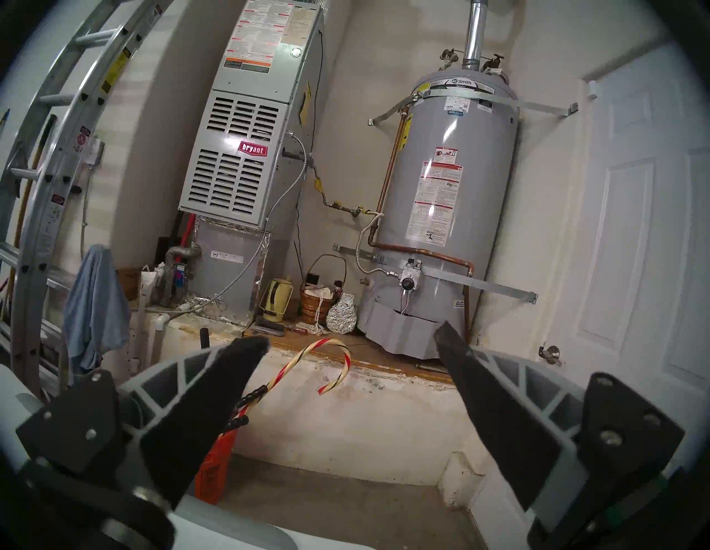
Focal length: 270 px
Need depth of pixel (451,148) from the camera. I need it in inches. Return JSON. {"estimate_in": 47.2}
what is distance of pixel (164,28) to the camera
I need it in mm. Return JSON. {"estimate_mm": 908}
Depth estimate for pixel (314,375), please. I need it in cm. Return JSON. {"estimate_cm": 111.2}
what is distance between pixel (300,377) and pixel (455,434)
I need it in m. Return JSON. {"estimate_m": 0.790}
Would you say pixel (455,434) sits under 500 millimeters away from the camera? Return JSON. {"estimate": false}
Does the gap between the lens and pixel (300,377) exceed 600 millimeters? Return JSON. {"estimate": true}
